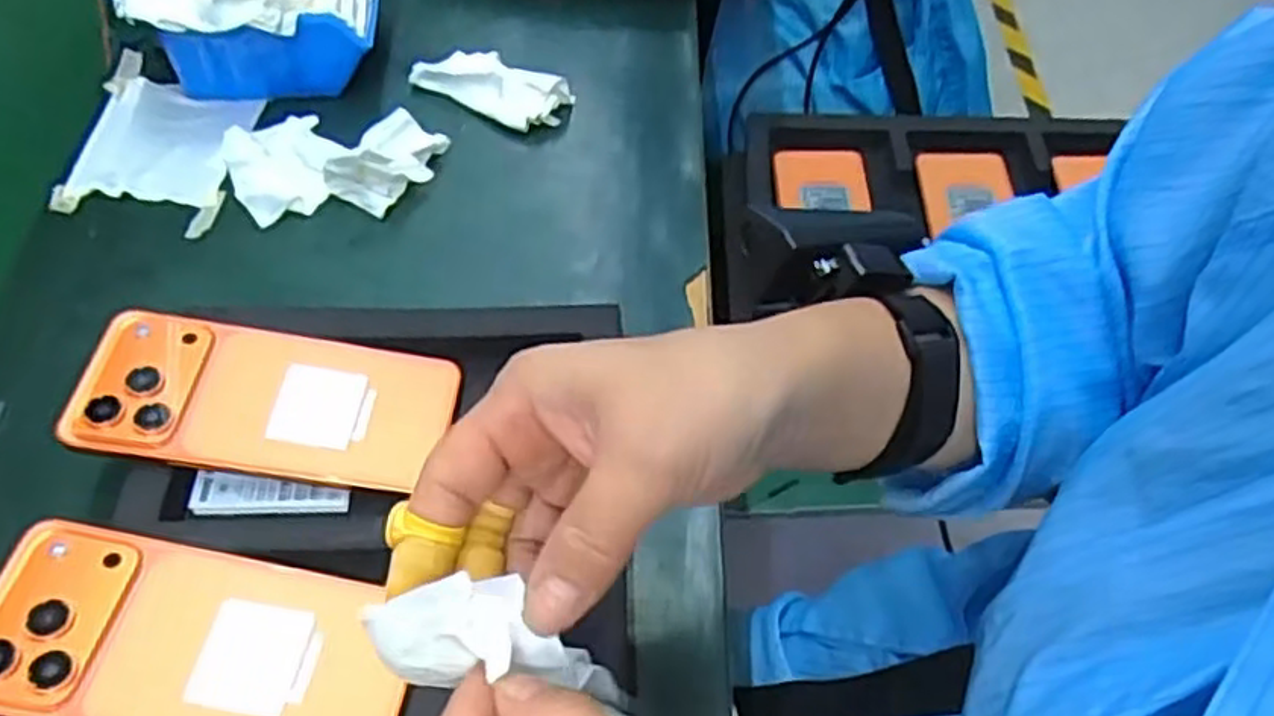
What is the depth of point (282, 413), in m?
0.423
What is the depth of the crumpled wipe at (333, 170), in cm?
54.7
